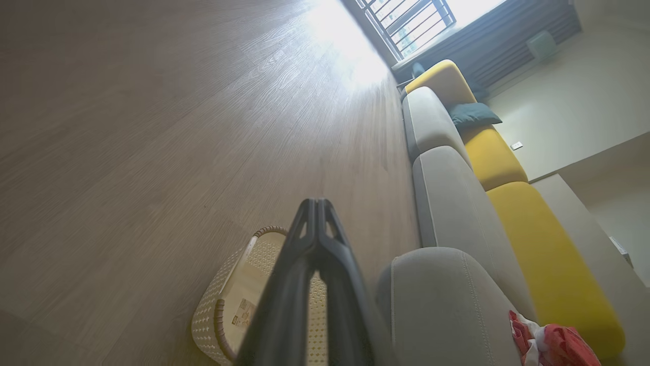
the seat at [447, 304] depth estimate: 0.612 meters
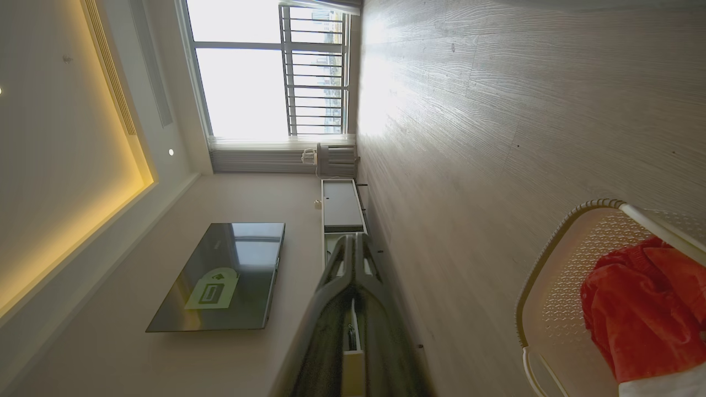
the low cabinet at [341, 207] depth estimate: 2.379 meters
